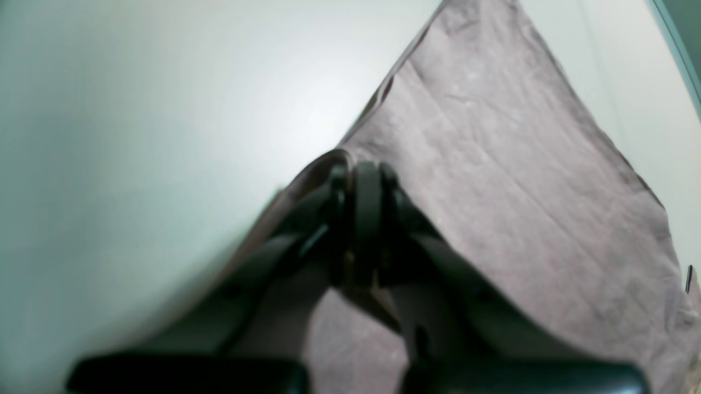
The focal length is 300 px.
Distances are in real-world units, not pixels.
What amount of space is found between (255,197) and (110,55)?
0.078 meters

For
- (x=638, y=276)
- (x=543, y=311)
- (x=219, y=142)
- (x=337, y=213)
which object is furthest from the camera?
(x=638, y=276)

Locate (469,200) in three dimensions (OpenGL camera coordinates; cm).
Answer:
(7.1, 0.0, -18.7)

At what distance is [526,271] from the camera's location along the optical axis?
203 mm

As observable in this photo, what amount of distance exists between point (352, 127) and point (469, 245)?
0.328 feet

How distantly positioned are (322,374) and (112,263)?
0.094 meters

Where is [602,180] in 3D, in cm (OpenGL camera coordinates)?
(22.3, 1.8, -26.8)

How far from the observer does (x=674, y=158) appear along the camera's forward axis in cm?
35.7

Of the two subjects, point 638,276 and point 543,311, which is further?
point 638,276

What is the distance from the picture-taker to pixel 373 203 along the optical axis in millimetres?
99

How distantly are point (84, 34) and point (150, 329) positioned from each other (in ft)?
0.380

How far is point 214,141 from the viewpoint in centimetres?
12.8

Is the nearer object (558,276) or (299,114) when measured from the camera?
(299,114)

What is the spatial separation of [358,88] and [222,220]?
0.099 meters

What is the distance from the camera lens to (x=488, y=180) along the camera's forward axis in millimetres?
197

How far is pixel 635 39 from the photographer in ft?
1.155

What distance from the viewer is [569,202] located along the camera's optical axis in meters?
0.238

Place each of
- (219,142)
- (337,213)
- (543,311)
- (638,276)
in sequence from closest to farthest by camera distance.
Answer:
1. (337,213)
2. (219,142)
3. (543,311)
4. (638,276)

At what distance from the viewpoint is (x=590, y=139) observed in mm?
265

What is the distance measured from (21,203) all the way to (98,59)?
60mm

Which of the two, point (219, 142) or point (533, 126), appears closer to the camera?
point (219, 142)

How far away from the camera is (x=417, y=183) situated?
17.0cm

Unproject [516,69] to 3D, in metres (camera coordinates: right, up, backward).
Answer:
(0.123, 0.101, -0.228)
